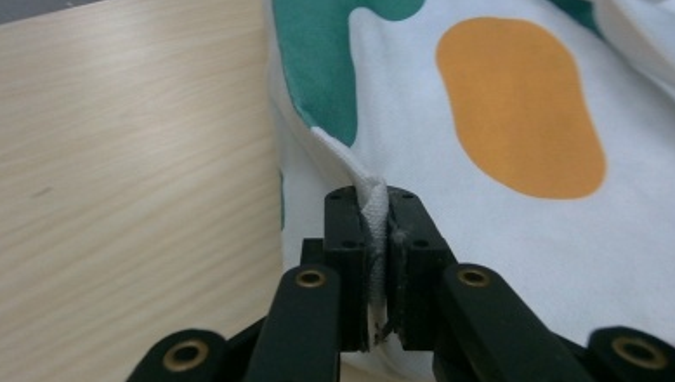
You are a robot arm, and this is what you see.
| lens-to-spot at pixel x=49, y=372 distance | 0.137 m |
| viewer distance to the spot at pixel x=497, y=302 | 0.064 m |
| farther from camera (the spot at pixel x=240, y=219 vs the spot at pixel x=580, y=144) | the spot at pixel x=580, y=144 |
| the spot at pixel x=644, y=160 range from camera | 0.203 m |
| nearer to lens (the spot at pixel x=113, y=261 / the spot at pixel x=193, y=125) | the spot at pixel x=113, y=261 |
